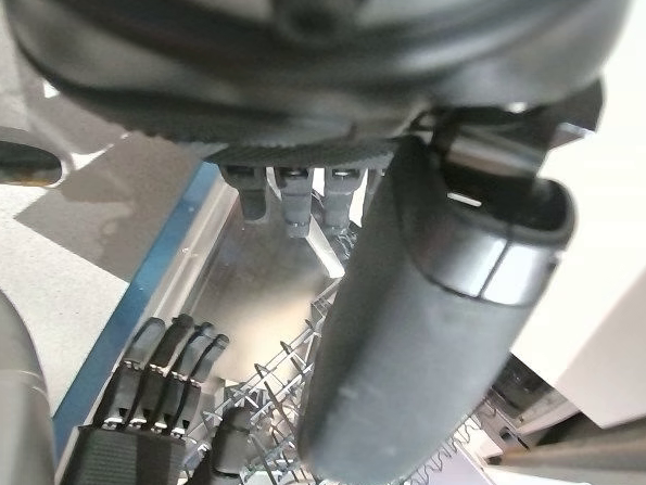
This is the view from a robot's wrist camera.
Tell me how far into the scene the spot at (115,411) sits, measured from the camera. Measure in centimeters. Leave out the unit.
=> 25.7
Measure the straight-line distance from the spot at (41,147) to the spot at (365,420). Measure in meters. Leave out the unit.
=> 0.841
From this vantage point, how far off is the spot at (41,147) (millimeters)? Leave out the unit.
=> 669
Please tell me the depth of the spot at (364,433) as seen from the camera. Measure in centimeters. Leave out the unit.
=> 7.1
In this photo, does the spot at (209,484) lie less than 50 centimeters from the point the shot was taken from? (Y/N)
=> Y
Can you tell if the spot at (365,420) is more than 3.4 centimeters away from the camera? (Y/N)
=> Y
